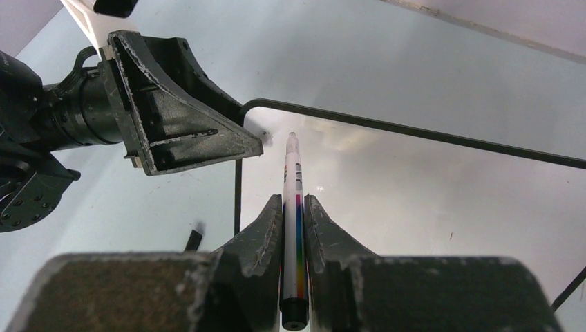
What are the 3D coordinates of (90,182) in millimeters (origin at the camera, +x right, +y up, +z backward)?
(-277, -20, -399)

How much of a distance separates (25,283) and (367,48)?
554mm

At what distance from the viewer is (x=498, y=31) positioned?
455mm

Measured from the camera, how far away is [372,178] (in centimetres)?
23.9

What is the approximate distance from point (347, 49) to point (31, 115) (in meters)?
0.390

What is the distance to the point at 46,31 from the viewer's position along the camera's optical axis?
0.495m

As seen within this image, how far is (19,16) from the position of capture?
0.504 meters

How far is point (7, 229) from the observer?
23.8 cm

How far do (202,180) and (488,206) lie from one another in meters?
0.319

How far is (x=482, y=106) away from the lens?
1.338 feet

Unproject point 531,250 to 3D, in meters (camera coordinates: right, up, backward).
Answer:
(0.193, -0.068, -0.240)

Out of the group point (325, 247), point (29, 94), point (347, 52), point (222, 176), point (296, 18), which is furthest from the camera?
point (296, 18)

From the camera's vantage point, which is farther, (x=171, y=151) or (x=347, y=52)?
(x=347, y=52)

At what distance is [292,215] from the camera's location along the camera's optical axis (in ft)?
0.397

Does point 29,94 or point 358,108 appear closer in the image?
point 29,94

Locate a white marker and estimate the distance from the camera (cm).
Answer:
(293, 180), 14.6 cm

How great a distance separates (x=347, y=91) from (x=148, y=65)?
0.293m

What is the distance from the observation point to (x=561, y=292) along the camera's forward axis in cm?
25.0
